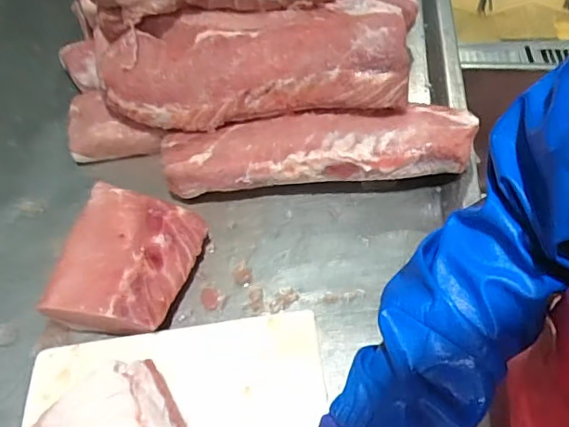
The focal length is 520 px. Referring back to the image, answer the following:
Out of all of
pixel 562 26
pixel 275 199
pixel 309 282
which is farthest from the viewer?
pixel 562 26

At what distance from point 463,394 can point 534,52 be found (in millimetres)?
2050

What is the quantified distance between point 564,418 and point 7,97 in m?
0.897

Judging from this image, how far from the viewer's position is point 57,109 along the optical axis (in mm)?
881

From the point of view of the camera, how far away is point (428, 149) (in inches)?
25.25

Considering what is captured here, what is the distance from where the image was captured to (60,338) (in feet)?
1.983

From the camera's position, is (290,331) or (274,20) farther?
(274,20)

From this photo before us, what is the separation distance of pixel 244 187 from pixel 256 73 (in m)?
0.151

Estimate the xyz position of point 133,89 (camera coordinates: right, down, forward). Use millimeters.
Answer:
(-203, -167, 716)

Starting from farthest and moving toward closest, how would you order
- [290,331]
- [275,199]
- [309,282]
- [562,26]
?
1. [562,26]
2. [275,199]
3. [309,282]
4. [290,331]

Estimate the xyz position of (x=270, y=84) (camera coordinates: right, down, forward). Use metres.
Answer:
(-0.018, -0.171, 0.686)

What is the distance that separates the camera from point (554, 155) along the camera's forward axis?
11.18 inches

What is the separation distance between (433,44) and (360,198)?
339mm

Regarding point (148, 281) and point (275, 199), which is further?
point (275, 199)

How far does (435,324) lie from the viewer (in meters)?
0.339

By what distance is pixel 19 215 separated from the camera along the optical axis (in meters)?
0.721

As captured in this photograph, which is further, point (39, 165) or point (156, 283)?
point (39, 165)

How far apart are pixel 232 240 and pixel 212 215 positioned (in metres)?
0.049

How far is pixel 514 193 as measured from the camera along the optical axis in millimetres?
327

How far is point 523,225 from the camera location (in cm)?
33.3

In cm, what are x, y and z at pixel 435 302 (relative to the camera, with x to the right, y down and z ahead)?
(10.2, 6.0, 34.1)

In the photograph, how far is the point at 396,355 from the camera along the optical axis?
1.140ft

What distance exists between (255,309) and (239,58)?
1.088ft
